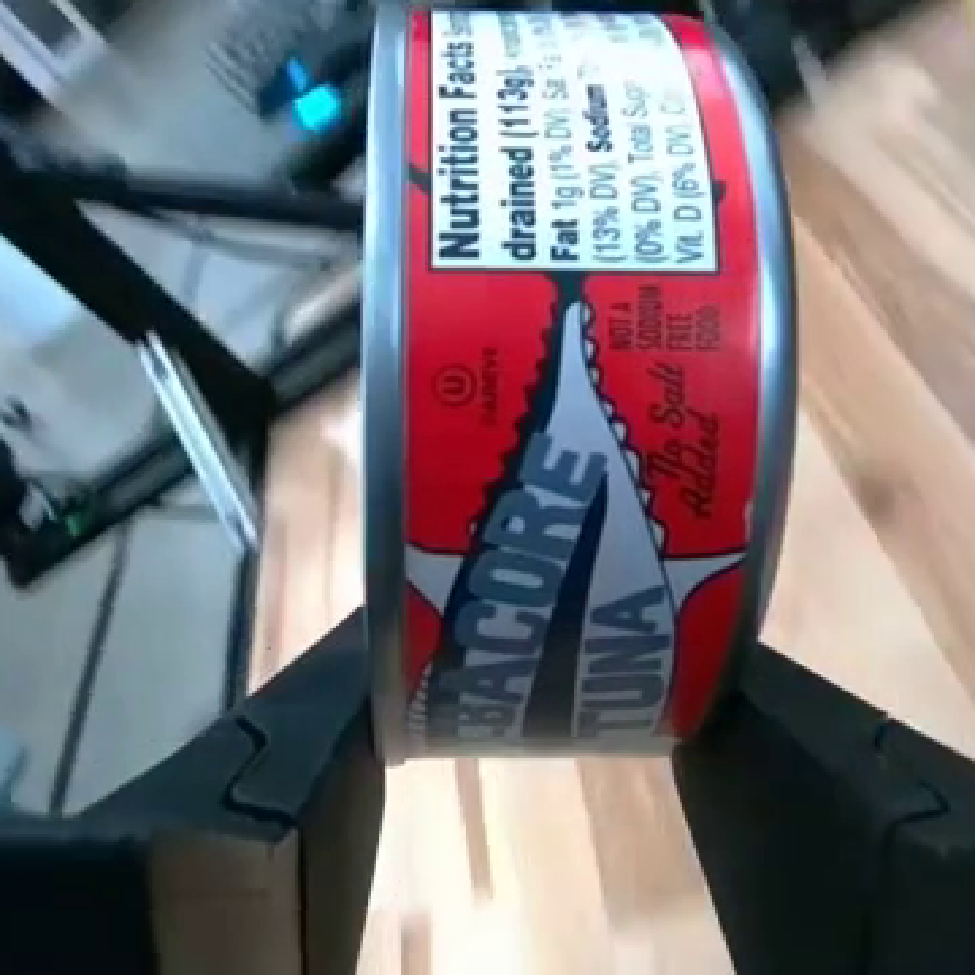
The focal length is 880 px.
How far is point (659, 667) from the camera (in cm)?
7.6
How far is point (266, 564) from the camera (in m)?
0.55
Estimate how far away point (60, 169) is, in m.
0.51
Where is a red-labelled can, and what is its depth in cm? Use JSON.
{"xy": [580, 375], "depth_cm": 6.6}
